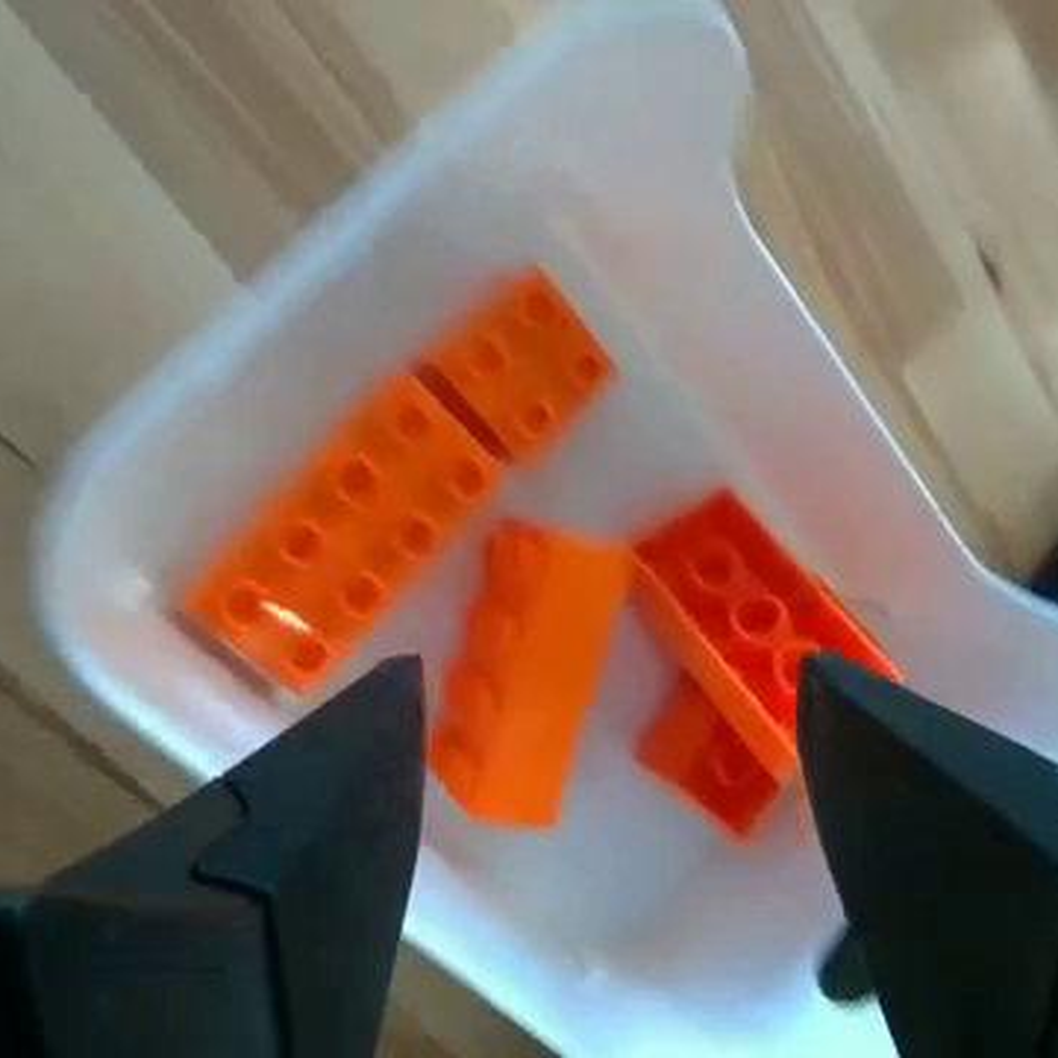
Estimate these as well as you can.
Prompt: Of the two upright gridlines in a rule-of-thirds overlay, which one, left or right, is more distant from the orange blocks?
[A] right
[B] left
Response: [A] right

Prompt: Which side of the image centre has room free of the orange blocks, left or right?
[A] left
[B] right
Response: [B] right

